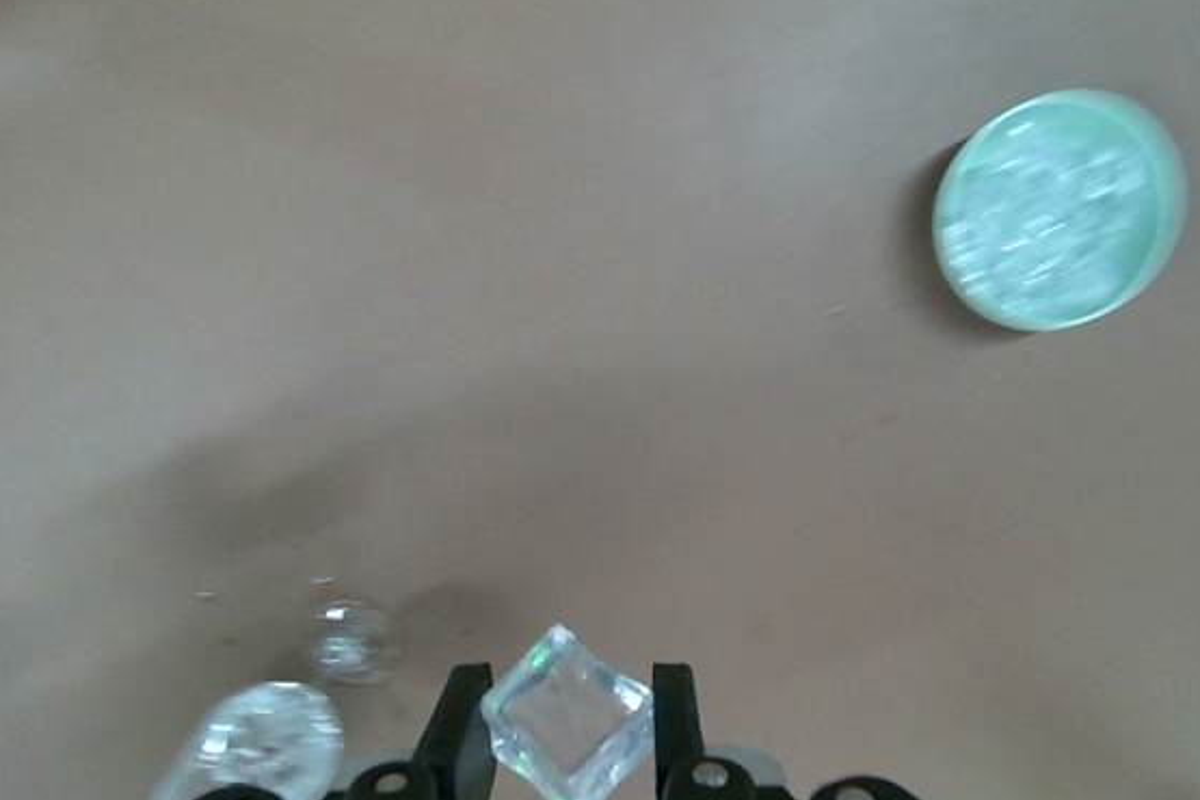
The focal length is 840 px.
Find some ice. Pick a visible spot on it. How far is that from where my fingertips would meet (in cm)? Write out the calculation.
Where the fingertips would meet: at (570, 710), depth ≈ 16.4 cm
Ice: at (569, 721), depth ≈ 15.5 cm
Ahead = object depth - fingertip depth = 15.5 - 16.4 = -0.9 cm
Right of the fingertips ≈ 0.0 cm
Down from the fingertips ≈ -0.1 cm
Straight-line distance = √(ahead² + right² + down²) = √((-0.9)² + 0.0² + (-0.1)²) = 0.9 cm
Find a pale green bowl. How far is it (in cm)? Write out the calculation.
Pixel: (1060, 206)
Edges: (1009, 110), (1109, 309)
Size in the image = √((1109 - 1009)² + (309 - 110)²) = 223 px
True size ≈ 13.3 cm
Depth = focal length · true size / size in the image = 840 · 13.3 / 223 = 50.1 cm
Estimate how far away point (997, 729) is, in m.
0.609
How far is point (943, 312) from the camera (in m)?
0.550
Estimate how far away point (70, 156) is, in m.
0.557
